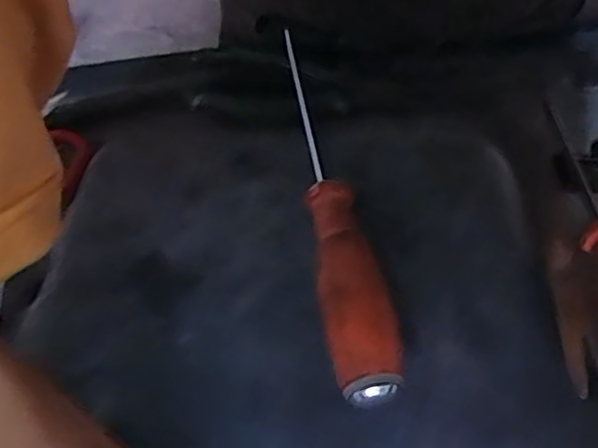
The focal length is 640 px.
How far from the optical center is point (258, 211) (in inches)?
13.83

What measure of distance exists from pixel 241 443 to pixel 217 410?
20mm

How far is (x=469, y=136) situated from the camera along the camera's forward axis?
40.5 centimetres

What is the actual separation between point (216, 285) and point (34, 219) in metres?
0.125

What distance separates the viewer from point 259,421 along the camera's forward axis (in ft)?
0.944

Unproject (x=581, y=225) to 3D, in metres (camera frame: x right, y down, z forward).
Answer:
(0.151, 0.001, 0.334)

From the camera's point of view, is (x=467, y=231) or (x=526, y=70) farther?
(x=526, y=70)

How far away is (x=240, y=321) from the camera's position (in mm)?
318

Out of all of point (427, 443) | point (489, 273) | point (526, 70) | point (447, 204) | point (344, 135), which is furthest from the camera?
point (526, 70)

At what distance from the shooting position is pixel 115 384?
0.306 meters

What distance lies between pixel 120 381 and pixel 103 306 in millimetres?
41

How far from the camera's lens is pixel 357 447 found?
27.6 centimetres

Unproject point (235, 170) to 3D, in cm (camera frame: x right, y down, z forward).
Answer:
(-3.7, -3.1, 37.9)

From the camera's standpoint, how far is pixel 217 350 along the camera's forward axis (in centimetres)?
31.2

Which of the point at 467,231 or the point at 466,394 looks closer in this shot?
the point at 466,394

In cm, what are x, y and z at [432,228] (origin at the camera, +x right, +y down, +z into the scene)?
(7.0, 0.3, 33.0)

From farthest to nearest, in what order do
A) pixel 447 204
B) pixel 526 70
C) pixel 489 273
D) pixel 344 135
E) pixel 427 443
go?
pixel 526 70 → pixel 344 135 → pixel 447 204 → pixel 489 273 → pixel 427 443

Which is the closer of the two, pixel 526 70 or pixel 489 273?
pixel 489 273

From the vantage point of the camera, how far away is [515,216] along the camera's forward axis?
0.336 metres

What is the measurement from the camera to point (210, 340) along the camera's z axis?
316 mm

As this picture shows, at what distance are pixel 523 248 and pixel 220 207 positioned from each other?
16.5 centimetres

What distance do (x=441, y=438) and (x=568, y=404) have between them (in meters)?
0.058

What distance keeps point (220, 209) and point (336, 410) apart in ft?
0.433
